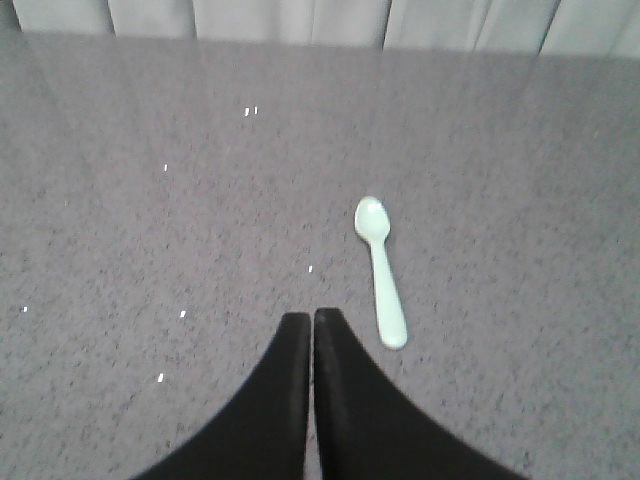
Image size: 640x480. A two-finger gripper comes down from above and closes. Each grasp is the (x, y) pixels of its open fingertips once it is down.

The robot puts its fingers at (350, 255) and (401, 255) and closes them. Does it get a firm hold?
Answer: Yes

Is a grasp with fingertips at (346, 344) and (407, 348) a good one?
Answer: No

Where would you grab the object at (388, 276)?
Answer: [[359, 267], [400, 267]]

